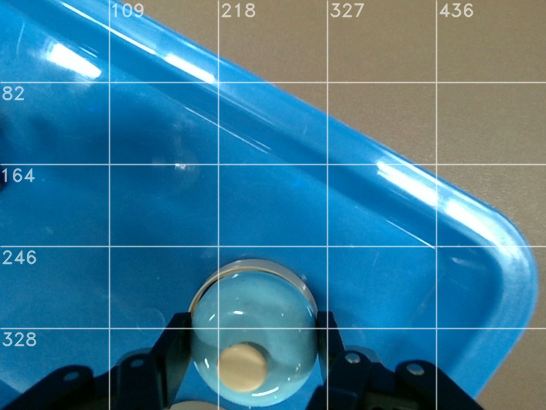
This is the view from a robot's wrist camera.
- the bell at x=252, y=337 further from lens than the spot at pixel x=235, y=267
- No
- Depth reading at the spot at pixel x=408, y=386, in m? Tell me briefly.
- Roughly 0.10 meters from the viewpoint.
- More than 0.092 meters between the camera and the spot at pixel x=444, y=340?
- Yes
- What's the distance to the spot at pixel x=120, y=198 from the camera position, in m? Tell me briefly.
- Somewhere near 0.17 meters.
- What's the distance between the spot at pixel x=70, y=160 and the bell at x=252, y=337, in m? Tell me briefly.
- About 0.13 meters.
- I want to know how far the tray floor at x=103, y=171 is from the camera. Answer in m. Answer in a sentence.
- I'd say 0.17 meters.
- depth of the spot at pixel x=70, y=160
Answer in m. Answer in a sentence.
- That's 0.17 meters.
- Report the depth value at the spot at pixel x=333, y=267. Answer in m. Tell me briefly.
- 0.16 meters from the camera.
